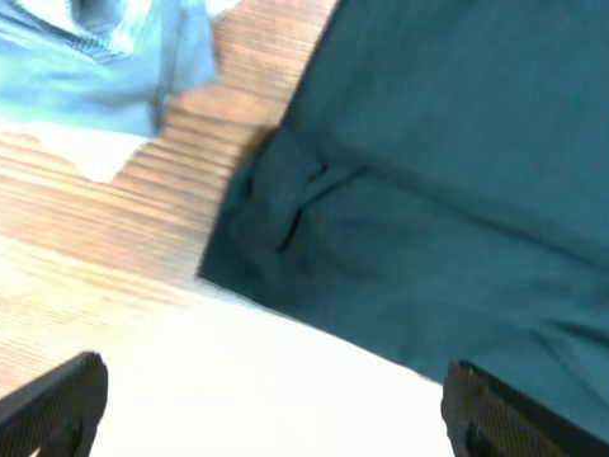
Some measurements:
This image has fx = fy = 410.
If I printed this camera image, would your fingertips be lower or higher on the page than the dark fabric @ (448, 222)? Lower
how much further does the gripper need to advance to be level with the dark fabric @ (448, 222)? 136mm
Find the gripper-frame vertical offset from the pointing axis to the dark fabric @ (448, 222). 25mm down
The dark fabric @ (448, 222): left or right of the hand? Right
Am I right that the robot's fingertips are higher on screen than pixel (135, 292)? No
